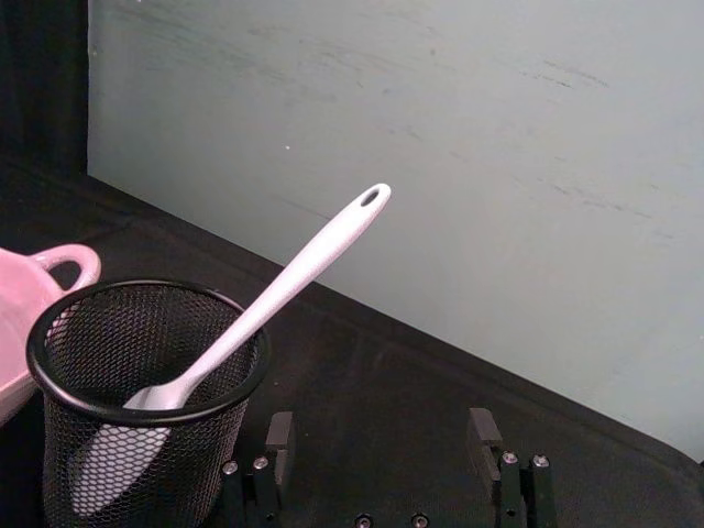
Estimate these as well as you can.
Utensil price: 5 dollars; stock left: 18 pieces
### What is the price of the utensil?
5 dollars

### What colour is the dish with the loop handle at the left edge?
The dish is pink.

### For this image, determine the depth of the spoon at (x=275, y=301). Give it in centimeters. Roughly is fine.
Around 19 centimeters

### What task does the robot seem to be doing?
It seems to be putting a kitchen utensil into a mesh cup or taking it out.

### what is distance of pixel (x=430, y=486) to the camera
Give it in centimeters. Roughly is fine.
Around 29 centimeters

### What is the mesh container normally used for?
It is normally used for holding things like pens or utensils upright.

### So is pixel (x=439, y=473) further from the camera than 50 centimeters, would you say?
Nope

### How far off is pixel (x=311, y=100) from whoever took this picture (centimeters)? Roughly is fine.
Around 70 centimeters

